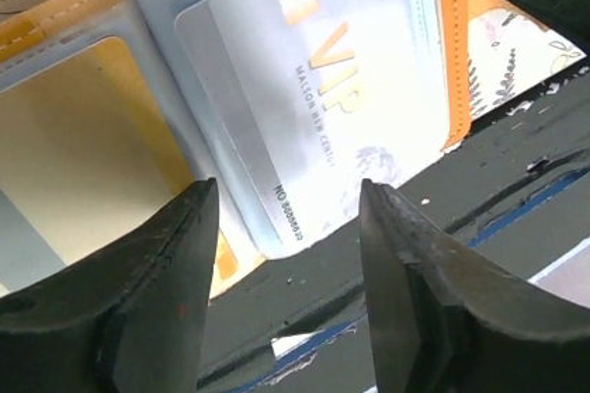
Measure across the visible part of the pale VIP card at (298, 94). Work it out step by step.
Real size ≈ 5.3 cm
Edge pixels: (226, 133), (411, 35)
Size in the image = √((411 − 226)² + (133 − 35)²) = 209 px
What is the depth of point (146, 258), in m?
0.092
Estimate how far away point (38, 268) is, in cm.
14.0
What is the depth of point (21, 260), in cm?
13.6
